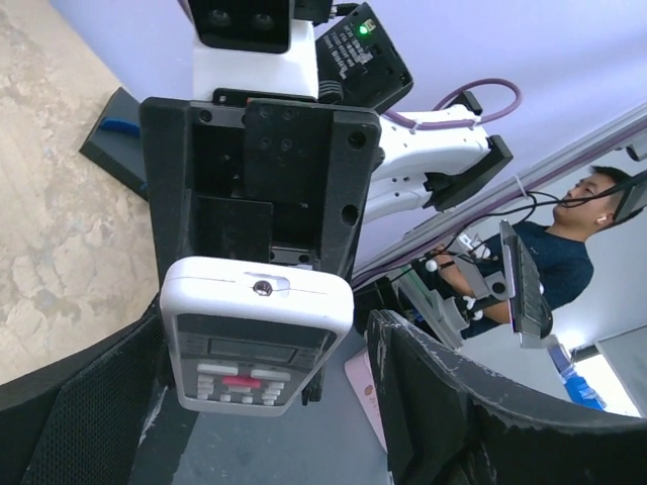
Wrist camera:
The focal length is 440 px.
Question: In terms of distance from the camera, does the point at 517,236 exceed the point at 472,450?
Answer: Yes

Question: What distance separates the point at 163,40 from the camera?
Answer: The estimated depth of the point at 163,40 from the camera is 0.695 meters.

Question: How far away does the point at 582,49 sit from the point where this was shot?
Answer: The point at 582,49 lies at roughly 0.664 meters from the camera.

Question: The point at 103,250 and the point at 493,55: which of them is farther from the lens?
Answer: In this photo, of the point at 103,250 and the point at 493,55, the more distant one is the point at 493,55.

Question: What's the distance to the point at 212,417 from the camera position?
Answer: In camera coordinates, the point at 212,417 has a depth of 0.488 meters.

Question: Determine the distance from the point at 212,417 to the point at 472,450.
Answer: The distance of the point at 212,417 from the point at 472,450 is about 0.469 meters.

